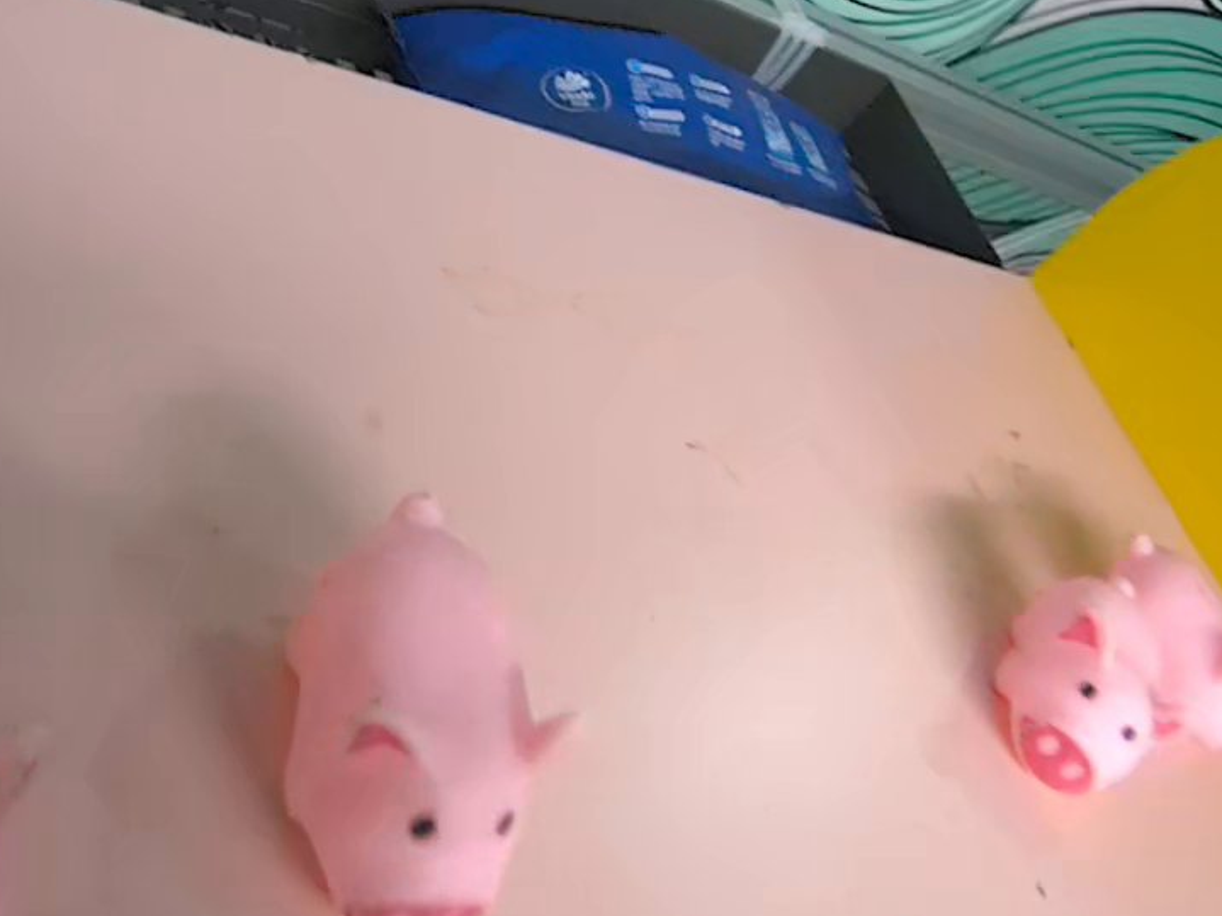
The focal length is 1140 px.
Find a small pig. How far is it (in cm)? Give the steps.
Pixel: (422, 743)
Edges: (321, 577), (497, 889)
Apparent size = sqrt((497 - 321)**2 + (889 - 577)**2) = 358 px
Physical size ~ 4.2 cm
Depth = focal length * physical size / apparent size = 1140 * 4.2 / 358 = 13.4 cm
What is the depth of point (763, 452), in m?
0.255
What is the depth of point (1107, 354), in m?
0.386
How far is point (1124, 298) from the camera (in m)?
0.384
